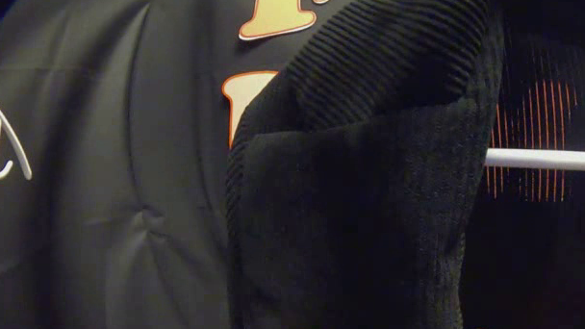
[request] How far off is the spot at pixel (414, 29) from whoever took this picture in metres?
[reply] 0.088 m
[request] Say the depth of the spot at pixel (417, 240). In metres, please.
[reply] 0.085 m
[request] Does the spot at pixel (393, 255) sit beyond the 0.2 m mark from the camera?
[reply] no
[request] What's the depth to the spot at pixel (223, 182) in metres?
[reply] 0.780 m
[request] How far is the spot at pixel (393, 255) to the spot at pixel (327, 164) in metres?
[reply] 0.045 m
[request] between the spot at pixel (444, 126) and the spot at pixel (327, 164) which is further from camera
[reply] the spot at pixel (327, 164)
[request] how far away is the spot at pixel (371, 39) from the camera in this shot
In metres, please.
[reply] 0.105 m
